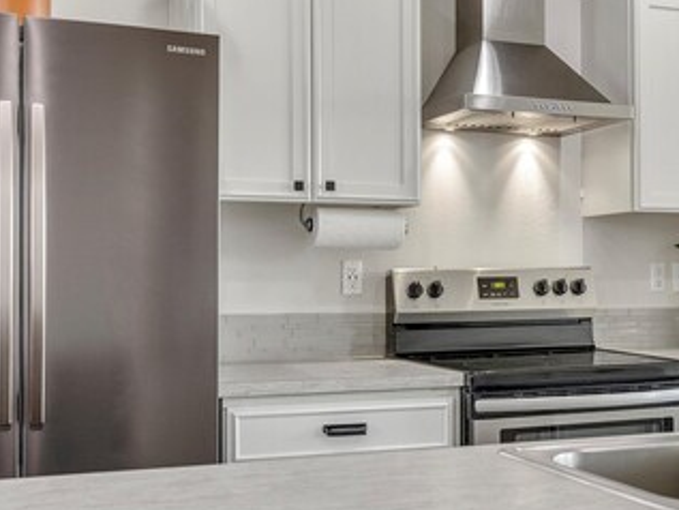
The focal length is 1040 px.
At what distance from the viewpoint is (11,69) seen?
2658 mm

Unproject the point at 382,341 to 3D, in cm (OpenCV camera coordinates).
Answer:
(16, 31, 372)

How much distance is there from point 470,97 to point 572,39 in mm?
884

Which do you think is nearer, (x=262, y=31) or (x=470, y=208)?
(x=262, y=31)

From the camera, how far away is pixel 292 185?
3.27 m

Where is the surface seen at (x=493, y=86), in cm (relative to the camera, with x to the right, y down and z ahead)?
(52, -57, 347)

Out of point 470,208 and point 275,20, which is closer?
point 275,20

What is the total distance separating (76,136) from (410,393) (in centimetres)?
119

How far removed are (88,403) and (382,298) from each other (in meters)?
1.34

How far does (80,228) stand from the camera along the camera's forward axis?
2.69 m

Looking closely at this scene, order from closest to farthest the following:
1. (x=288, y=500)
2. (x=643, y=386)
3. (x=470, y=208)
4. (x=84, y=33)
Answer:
1. (x=288, y=500)
2. (x=84, y=33)
3. (x=643, y=386)
4. (x=470, y=208)

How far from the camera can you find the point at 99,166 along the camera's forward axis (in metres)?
2.72

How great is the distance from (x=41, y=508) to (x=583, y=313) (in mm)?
2945

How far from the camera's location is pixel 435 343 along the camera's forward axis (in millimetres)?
3666

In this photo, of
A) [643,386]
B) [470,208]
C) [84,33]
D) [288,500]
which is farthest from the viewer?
[470,208]

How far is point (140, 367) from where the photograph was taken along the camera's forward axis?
8.95 feet

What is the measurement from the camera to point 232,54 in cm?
321

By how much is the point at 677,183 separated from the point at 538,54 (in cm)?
71

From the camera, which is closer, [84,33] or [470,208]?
[84,33]

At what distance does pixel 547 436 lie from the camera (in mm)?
3108

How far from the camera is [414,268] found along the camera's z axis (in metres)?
3.76

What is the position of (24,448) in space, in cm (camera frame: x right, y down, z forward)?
(-77, 48, 261)

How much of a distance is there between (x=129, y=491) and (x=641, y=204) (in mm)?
2740
